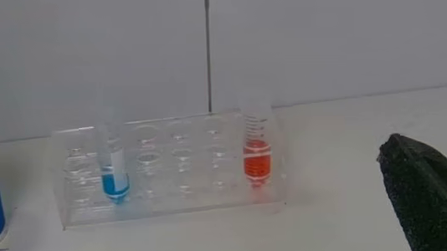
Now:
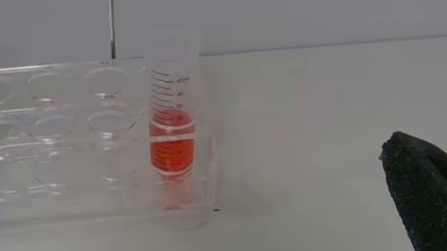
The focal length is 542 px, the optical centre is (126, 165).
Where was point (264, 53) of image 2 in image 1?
[315, 102]
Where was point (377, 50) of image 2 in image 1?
[398, 96]
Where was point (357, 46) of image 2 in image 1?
[383, 94]
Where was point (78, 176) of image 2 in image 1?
[198, 183]
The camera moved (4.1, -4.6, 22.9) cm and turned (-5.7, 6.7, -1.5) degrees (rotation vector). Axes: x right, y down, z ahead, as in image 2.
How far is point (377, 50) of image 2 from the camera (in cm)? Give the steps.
In image 1: (398, 96)
Lens distortion: small
Corrected for the turn = (398, 96) rotated by (5.7, -6.7, 1.5) degrees = (329, 51)
Disparity in x = 329 - 377 = -48 px
Pixels from centre = 329 - 126 = 203 px
Depth = (focal length × move right - pixels from centre × move ahead) / disparity = (542 × 4.1 - 203 × 22.9) / (-48) = (2222.2 - 4648.7) / (-48) = -2426.5 / (-48) = 50.6 cm
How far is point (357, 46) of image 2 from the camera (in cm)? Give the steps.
In image 1: (383, 94)
Lens distortion: small
Corrected for the turn = (383, 94) rotated by (5.7, -6.7, 1.5) degrees = (315, 49)
Disparity in x = 315 - 357 = -42 px
Pixels from centre = 315 - 126 = 189 px
Depth = (focal length × move right - pixels from centre × move ahead) / disparity = (542 × 4.1 - 189 × 22.9) / (-42) = (2222.2 - 4328.1) / (-42) = -2105.9 / (-42) = 50.1 cm
